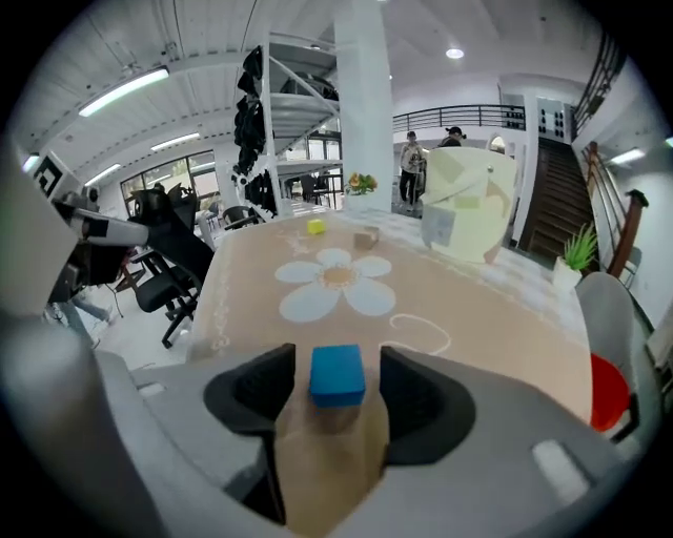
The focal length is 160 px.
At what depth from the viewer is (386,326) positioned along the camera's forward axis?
14.6cm

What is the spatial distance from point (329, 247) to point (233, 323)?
215mm

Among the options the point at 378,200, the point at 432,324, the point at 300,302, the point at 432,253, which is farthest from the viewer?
the point at 378,200

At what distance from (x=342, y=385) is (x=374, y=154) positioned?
3.336 feet

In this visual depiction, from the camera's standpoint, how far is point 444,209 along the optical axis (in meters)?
0.231

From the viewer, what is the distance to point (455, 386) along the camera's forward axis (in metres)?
0.042

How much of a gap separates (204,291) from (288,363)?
0.220m

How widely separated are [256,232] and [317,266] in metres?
0.307

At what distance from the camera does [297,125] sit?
1.091 metres

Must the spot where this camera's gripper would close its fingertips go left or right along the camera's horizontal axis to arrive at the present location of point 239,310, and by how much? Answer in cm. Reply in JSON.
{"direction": "left", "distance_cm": 11.5}

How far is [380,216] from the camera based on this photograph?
1.696ft

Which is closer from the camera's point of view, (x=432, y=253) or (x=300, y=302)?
(x=300, y=302)

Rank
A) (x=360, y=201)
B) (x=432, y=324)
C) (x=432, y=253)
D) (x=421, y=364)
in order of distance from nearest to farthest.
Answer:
(x=421, y=364)
(x=432, y=324)
(x=432, y=253)
(x=360, y=201)

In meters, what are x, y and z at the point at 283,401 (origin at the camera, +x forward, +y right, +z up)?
(0.072, -0.032, -0.076)

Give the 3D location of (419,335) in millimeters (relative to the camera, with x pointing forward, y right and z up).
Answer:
(134, 75, -63)

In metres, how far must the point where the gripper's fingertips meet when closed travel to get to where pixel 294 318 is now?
0.067

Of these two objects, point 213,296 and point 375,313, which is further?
point 213,296

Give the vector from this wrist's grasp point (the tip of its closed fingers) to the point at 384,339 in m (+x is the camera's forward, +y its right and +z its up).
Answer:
(0.027, 0.048, -0.011)

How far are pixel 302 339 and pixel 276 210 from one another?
0.908 metres

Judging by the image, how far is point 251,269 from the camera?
0.834 feet

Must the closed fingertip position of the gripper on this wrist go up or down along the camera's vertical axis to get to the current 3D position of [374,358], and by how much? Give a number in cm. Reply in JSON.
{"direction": "down", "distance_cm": 2.1}

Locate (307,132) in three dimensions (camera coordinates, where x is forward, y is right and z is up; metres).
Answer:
(1.277, -0.314, 1.369)

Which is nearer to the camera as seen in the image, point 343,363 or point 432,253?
point 343,363

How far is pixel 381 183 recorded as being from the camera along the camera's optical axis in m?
0.885

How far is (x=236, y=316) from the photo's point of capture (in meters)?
0.163

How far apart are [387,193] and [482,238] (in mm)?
865

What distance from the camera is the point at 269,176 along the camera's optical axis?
30.70 inches
